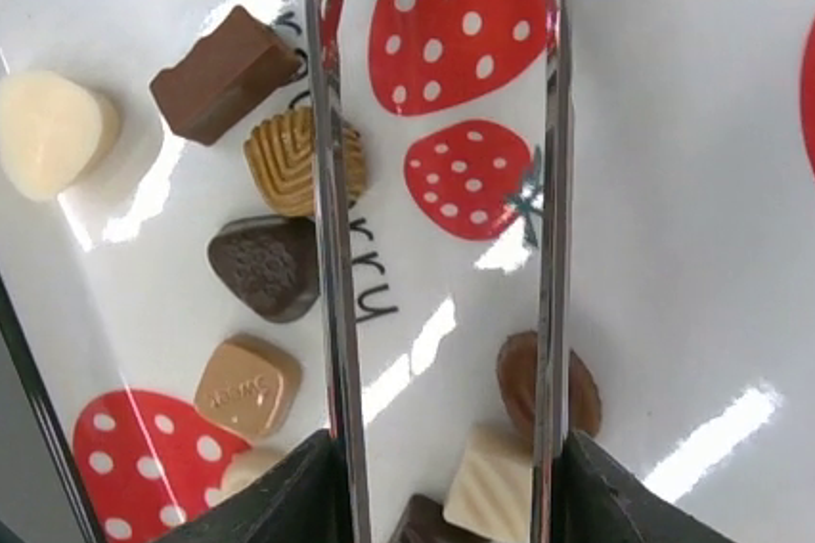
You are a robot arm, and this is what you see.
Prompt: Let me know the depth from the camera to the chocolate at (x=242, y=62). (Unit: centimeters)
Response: 19.3cm or so.

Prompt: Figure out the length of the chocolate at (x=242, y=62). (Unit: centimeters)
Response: Roughly 3.7cm at its longest.

